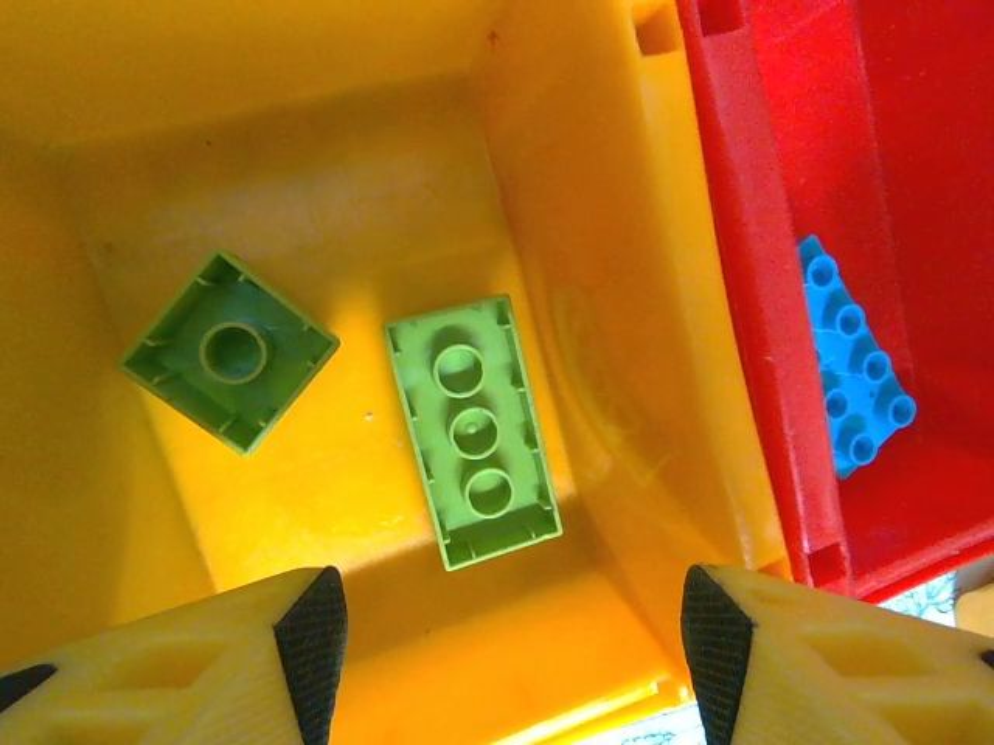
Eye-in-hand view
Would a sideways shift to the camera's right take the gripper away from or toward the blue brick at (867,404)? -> Toward
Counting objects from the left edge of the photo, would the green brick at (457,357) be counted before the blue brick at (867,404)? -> Yes
